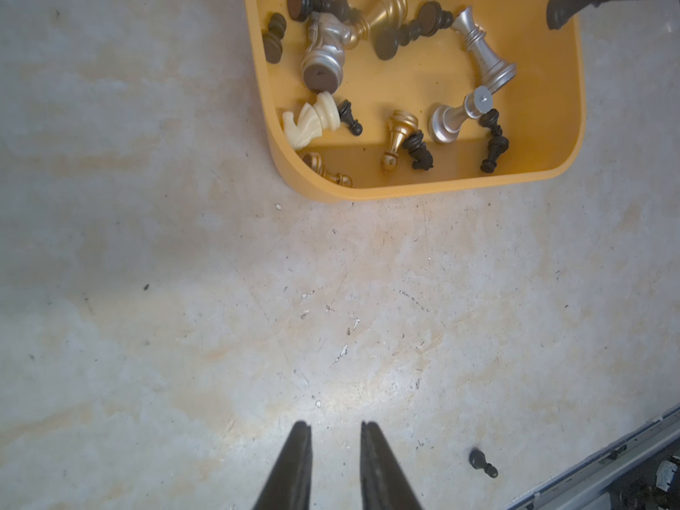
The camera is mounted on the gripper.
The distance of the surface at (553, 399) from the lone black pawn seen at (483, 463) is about 113 millimeters.
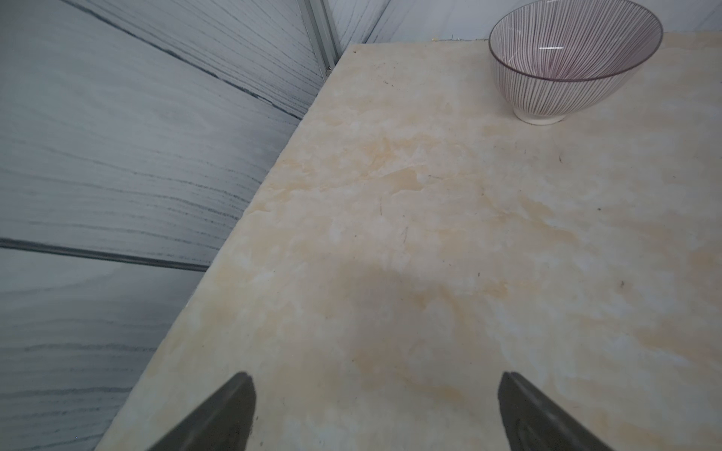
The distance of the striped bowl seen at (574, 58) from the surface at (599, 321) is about 215 millimeters.
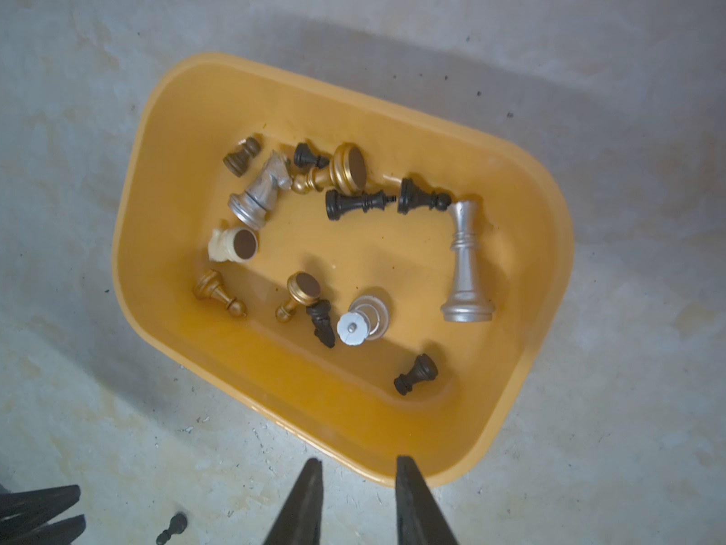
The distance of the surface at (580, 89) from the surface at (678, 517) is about 239 millimeters.
